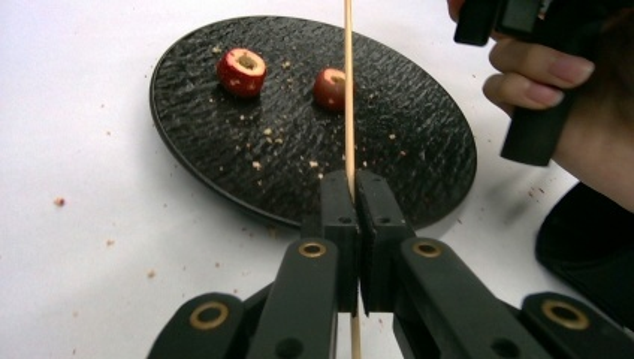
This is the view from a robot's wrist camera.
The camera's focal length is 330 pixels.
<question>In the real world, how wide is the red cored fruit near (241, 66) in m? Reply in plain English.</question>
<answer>It's about 0.028 metres across.</answer>
